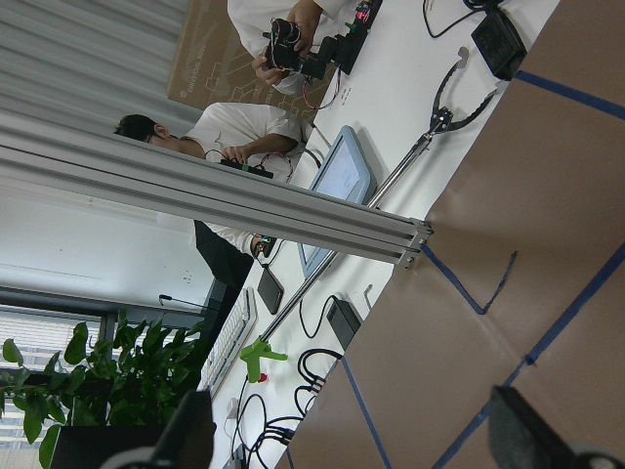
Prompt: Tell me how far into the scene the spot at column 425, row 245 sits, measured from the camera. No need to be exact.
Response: approximately 61 centimetres

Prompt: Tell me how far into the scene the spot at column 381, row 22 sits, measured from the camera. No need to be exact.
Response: approximately 102 centimetres

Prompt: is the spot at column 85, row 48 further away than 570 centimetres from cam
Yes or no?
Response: no

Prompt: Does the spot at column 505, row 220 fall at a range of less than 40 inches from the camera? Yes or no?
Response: yes

